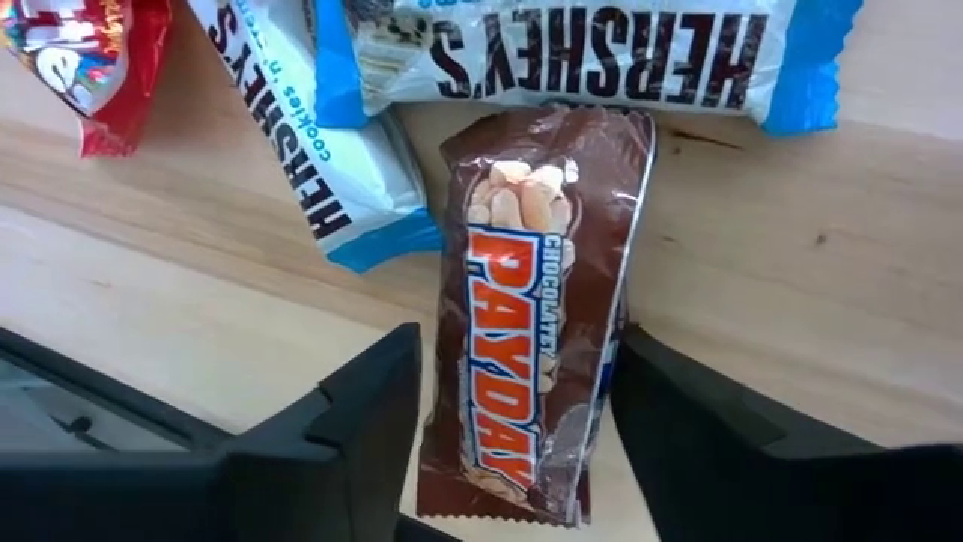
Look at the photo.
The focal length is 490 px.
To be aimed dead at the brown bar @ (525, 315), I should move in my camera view up.
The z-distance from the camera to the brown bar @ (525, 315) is 8.6 cm.
